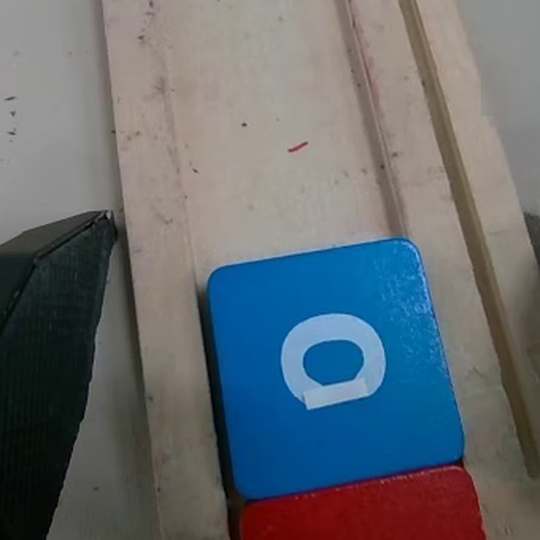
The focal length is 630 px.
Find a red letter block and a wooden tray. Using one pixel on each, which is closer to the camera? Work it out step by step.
Red letter block: pixel (366, 529), depth ≈ 8.0 cm
Wooden tray: pixel (243, 51), depth ≈ 11.0 cm
Compare the depths: 8.0 < 11.0
Answer: red letter block
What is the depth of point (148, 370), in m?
0.090
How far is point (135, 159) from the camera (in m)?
0.099
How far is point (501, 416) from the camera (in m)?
0.091
